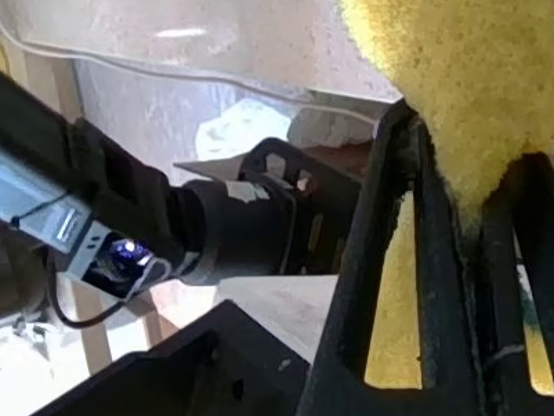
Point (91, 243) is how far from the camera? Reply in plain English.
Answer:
Roughly 23.7 inches.
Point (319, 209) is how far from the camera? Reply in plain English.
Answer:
Roughly 28.6 inches.
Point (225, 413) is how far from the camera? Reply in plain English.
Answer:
Roughly 14.2 inches.
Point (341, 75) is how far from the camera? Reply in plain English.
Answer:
Roughly 24.8 inches.
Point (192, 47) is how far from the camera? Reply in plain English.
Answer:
Roughly 32.7 inches.
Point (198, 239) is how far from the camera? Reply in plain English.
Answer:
Roughly 27.7 inches.
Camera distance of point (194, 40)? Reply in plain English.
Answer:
32.3 inches, roughly.
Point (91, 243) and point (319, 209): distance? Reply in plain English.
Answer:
My estimate is 7.9 inches.
